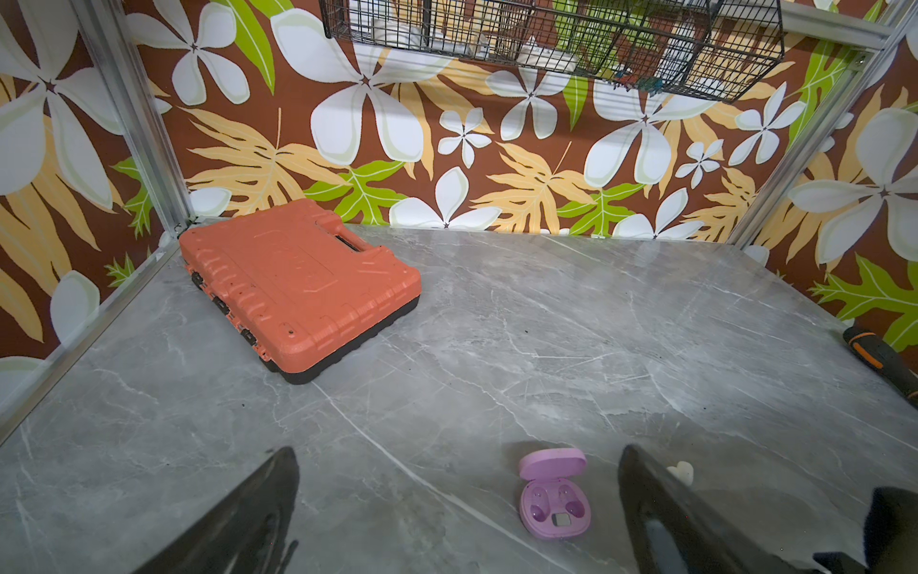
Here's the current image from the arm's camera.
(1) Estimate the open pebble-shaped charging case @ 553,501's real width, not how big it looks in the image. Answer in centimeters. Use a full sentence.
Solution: To fit around the open pebble-shaped charging case @ 553,501, the fingers should spread 5.5 centimeters.
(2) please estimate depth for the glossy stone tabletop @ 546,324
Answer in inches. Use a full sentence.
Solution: From the viewpoint of this photo, the glossy stone tabletop @ 546,324 is 18.3 inches away.
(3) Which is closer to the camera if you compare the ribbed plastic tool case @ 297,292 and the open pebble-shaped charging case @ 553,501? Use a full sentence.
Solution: The ribbed plastic tool case @ 297,292 and the open pebble-shaped charging case @ 553,501 differ in depth, and the closer of them is the open pebble-shaped charging case.
